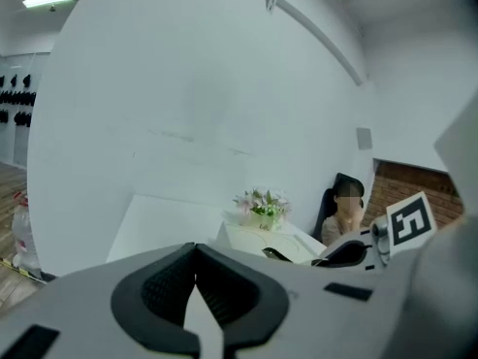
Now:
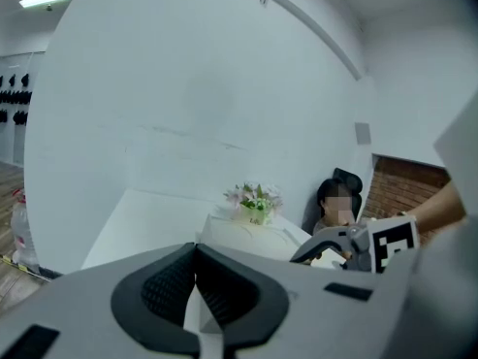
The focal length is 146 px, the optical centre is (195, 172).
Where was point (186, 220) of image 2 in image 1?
[196, 227]
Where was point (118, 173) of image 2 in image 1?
[125, 177]
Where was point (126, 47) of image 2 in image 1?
[135, 50]
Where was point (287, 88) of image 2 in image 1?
[293, 95]
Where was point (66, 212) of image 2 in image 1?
[70, 217]
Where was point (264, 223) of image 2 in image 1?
[273, 229]
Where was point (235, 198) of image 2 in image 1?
[245, 204]
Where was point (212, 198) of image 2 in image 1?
[220, 204]
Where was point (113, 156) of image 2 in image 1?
[121, 161]
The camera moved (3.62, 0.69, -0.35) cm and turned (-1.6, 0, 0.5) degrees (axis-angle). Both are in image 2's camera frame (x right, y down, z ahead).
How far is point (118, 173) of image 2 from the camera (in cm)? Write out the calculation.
Match in image 1: (125, 177)
Lens distortion: too large to triangulate
Depth by eye ≈ 60.3 cm
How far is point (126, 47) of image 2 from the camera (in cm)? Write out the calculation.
Match in image 1: (135, 50)
Lens distortion: too large to triangulate
Depth by eye ≈ 49.2 cm
